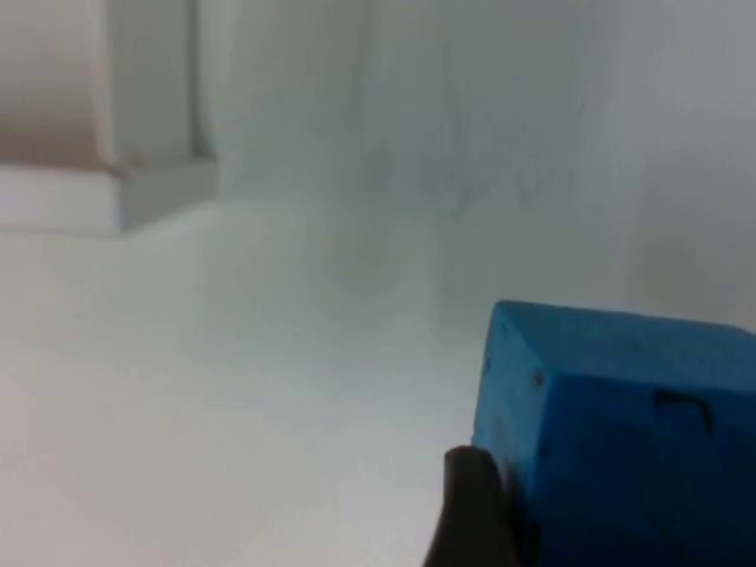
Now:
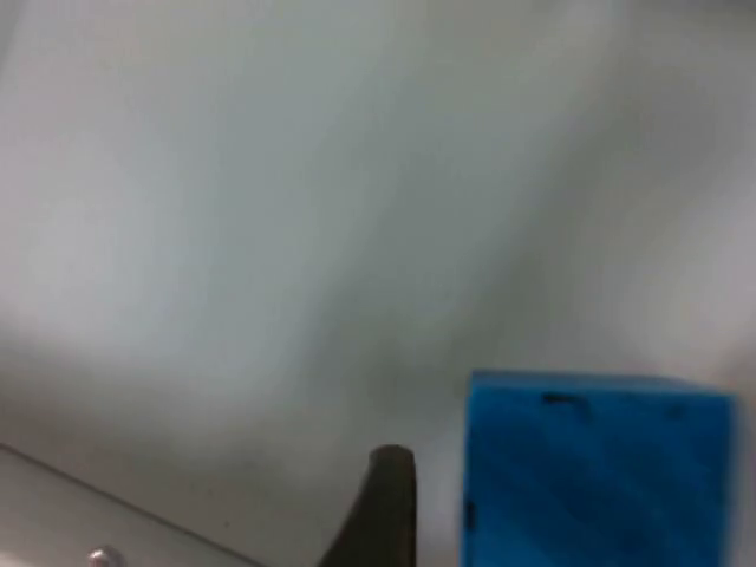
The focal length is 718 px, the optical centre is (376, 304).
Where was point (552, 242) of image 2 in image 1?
out of view
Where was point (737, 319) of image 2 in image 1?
out of view
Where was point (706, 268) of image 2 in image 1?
out of view
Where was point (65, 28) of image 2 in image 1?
out of view
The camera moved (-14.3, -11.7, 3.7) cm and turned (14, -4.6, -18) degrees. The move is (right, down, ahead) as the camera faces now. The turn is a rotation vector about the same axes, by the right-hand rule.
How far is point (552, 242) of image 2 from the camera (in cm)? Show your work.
Match in image 1: out of view, so can't triangulate
Depth by eye ≈ 19.0 cm
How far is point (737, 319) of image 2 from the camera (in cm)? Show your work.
Match in image 1: out of view, so can't triangulate
Depth by eye ≈ 18.7 cm
